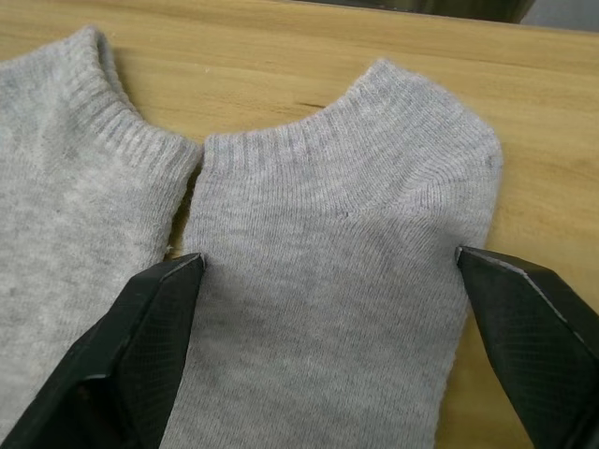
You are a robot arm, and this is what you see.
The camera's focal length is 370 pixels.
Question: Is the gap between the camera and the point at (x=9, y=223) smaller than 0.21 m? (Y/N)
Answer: Y

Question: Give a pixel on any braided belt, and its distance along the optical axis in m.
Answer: I'd need a view that shows the braided belt, and this one doesn't.

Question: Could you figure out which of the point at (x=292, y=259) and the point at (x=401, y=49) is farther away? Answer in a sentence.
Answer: Between the point at (x=292, y=259) and the point at (x=401, y=49), the object deeper in the scene is the point at (x=401, y=49).

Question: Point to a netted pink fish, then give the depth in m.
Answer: No netted pink fish in view, so I can't say.

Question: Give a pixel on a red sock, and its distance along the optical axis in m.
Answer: I can't find the red sock in this picture.

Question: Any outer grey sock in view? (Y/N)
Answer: Y

